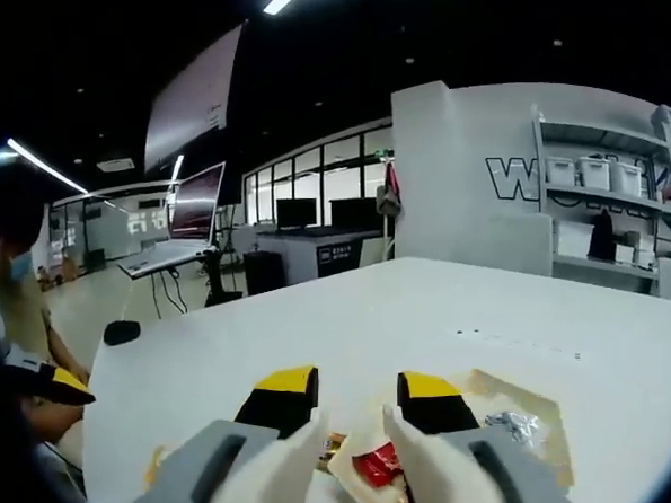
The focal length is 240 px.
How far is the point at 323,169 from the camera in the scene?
439.2 centimetres

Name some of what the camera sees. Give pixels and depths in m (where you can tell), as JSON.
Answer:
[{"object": "shallow beige tray", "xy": [549, 415]}, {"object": "small packet", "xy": [333, 443], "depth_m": 0.166}, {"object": "red packet", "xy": [374, 466], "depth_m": 0.129}]

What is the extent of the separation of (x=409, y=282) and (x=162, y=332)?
0.674 m

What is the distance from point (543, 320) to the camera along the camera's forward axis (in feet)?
1.132

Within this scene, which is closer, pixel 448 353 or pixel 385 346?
pixel 448 353

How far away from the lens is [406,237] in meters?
2.668

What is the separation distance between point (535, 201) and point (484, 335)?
7.583 ft

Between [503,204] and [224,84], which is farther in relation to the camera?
[503,204]

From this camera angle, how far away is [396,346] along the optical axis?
0.348 metres

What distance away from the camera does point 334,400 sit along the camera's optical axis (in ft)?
0.777

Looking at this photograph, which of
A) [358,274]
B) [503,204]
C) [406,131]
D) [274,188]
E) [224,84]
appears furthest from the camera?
[274,188]

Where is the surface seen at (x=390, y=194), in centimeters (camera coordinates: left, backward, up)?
(-60.4, -253.7, 63.6)

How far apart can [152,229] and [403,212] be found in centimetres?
549.1

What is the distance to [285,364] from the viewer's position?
1.024 ft

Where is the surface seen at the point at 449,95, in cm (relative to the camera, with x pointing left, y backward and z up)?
(-127.3, -210.4, 185.7)

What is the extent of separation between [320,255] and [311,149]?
314.3 centimetres

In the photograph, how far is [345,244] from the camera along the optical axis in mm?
2437

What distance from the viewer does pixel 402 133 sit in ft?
8.256
